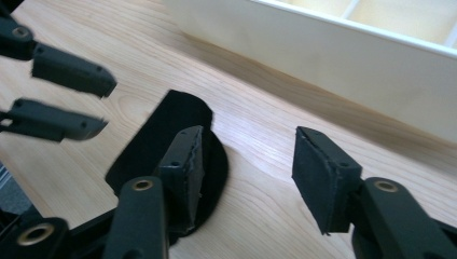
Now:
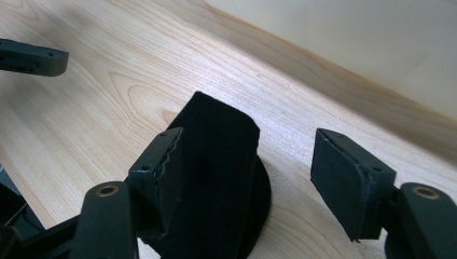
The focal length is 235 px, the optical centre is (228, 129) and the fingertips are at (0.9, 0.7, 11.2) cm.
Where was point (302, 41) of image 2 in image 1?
[251, 54]
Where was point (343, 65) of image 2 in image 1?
[282, 70]
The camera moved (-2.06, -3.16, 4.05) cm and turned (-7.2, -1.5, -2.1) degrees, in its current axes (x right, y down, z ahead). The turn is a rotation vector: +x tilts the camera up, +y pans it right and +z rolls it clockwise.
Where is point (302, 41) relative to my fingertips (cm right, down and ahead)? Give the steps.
In image 1: (251, 54)
Lens distortion: small
With the camera's turn undone = (251, 54) rotated by (7.2, 1.5, 2.1) degrees = (262, 21)
Parallax in x = 262 − 302 = -40 px
Pixels from centre = 262 − 228 = 34 px
Depth = (focal length × move right − pixels from centre × move ahead) ÷ parallax = (235 × (-2.06) − 34 × 4.05) ÷ (-40) = (-484.1 − 137.7) ÷ (-40) = -621.8 ÷ (-40) = 15.5 cm
Right of the camera = (x − centre x) × depth ÷ focal length = (302 − 228) × 15.5 ÷ 235 = 4.9 cm
Down from the camera = (y − centre y) × depth ÷ focal length = (41 − 129) × 15.5 ÷ 235 = -5.8 cm
Offset = (right, down, depth) − fingertips = (4.9, -5.8, 15.5) − (0.9, 0.7, 11.2) = (4.0, -6.5, 4.3) cm
Would the fingertips close on that exact spot? no
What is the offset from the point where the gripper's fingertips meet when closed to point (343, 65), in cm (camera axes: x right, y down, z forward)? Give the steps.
In image 1: (282, 70)
Lens distortion: small
With the camera's turn undone = (282, 70) rotated by (7.2, 1.5, 2.1) degrees = (294, 39)
Parallax in x = 294 − 343 = -49 px
Pixels from centre = 294 − 228 = 66 px
Depth = (focal length × move right − pixels from centre × move ahead) ÷ parallax = (235 × (-2.06) − 66 × 4.05) ÷ (-49) = (-484.1 − 267.3) ÷ (-49) = -751.4 ÷ (-49) = 15.3 cm
Right of the camera = (x − centre x) × depth ÷ focal length = (343 − 228) × 15.3 ÷ 235 = 7.5 cm
Down from the camera = (y − centre y) × depth ÷ focal length = (65 − 129) × 15.3 ÷ 235 = -4.2 cm
Offset = (right, down, depth) − fingertips = (7.5, -4.2, 15.3) − (0.9, 0.7, 11.2) = (6.6, -4.9, 4.1) cm
Would the fingertips close on that exact spot? no
